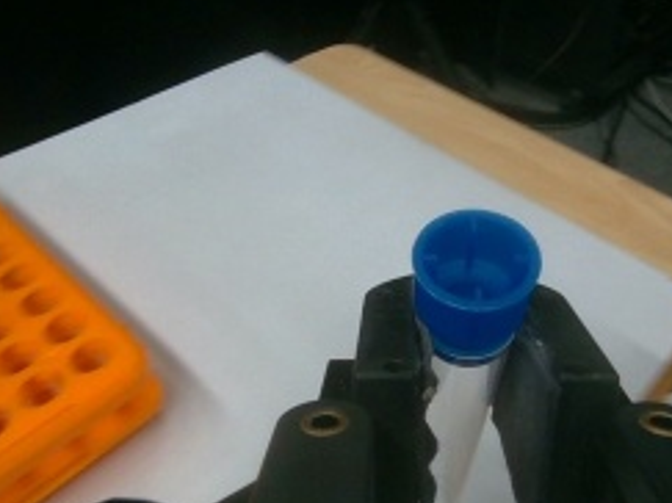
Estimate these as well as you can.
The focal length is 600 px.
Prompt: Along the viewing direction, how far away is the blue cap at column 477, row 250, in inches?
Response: Roughly 3.2 inches from the viewpoint.

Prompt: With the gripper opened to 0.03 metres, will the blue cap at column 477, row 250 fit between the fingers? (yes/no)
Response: yes

